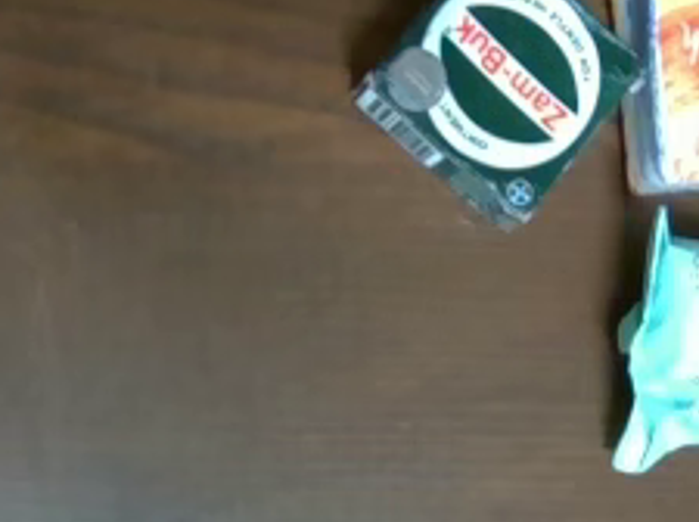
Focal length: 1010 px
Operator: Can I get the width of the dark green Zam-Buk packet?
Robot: 61 millimetres.
